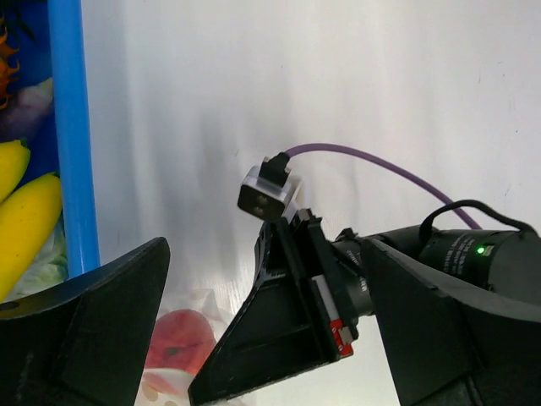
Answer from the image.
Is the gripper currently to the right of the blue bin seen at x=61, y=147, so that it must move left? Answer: Yes
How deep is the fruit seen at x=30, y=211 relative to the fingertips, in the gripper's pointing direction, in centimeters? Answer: 4.8 centimeters forward.
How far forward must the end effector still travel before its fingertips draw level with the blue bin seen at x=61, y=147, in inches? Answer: 3.0 inches ahead.
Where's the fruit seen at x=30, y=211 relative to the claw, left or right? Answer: Going by the photo, left.
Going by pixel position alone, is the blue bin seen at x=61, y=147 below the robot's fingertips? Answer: No.
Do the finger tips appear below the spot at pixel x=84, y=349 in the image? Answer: No.
